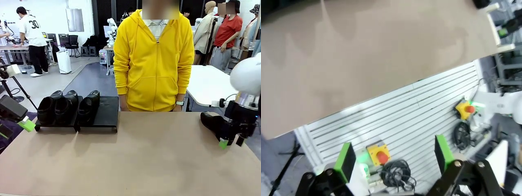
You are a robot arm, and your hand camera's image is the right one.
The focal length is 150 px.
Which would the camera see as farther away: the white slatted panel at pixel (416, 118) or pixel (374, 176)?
The white slatted panel at pixel (416, 118).
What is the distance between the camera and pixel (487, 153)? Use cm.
Around 211.0cm.
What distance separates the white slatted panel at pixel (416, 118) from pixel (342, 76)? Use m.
Around 0.395m.
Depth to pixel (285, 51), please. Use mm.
Around 336mm.
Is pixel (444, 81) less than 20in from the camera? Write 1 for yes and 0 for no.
0
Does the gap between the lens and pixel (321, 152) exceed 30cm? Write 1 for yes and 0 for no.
1
